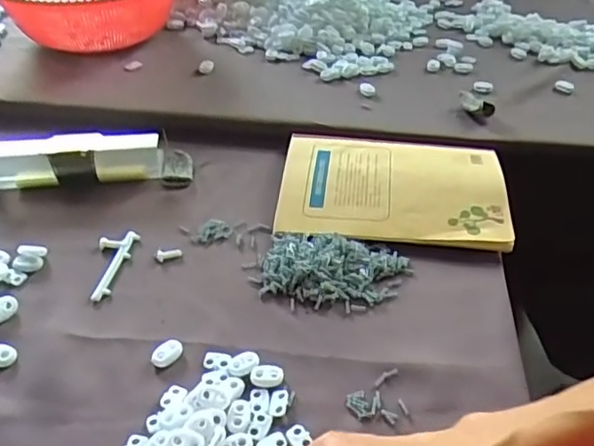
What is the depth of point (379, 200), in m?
0.552
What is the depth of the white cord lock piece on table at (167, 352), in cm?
41.9
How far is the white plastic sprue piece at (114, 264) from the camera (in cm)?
48.5
